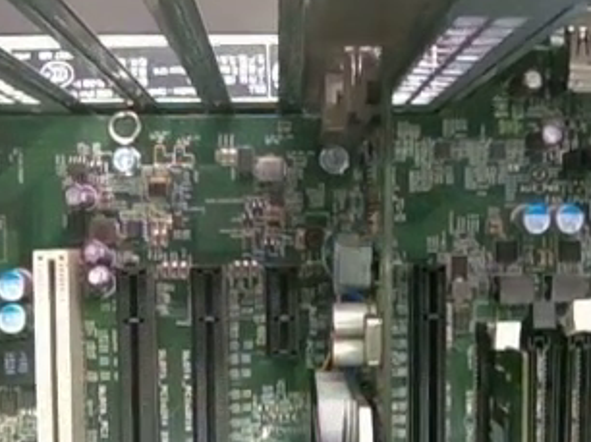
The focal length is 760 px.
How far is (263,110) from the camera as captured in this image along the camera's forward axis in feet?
0.713

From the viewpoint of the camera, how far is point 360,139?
21.6cm

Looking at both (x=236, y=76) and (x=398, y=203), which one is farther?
(x=398, y=203)

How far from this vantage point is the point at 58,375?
0.672 ft

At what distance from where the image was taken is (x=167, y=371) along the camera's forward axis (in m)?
0.214

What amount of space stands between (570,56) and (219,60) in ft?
0.326

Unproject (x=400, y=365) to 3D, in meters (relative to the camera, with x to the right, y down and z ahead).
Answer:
(0.030, 0.041, 0.214)

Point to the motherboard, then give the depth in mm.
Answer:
[217, 205], 217 mm

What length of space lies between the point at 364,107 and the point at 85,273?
0.088 m

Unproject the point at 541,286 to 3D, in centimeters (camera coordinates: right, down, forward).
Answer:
(7.1, 1.9, 21.7)

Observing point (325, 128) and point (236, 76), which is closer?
point (236, 76)

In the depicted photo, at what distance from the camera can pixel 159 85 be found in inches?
7.32

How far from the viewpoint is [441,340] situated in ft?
0.699

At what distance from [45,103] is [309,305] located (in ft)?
0.296

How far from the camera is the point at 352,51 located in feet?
0.492

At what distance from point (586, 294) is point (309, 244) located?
0.081 m

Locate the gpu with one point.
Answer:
[348, 433]

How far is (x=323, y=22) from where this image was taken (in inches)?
5.18

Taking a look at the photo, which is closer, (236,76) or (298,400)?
(236,76)
